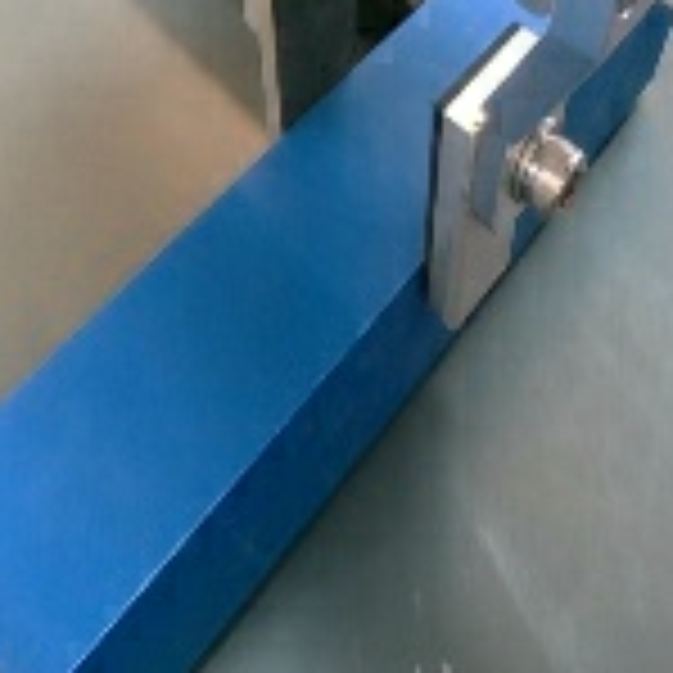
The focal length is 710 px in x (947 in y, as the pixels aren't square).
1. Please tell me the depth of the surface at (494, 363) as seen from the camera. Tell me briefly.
0.172 m.
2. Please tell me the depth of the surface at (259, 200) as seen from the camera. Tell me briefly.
0.133 m.
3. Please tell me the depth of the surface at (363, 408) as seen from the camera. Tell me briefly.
0.139 m.
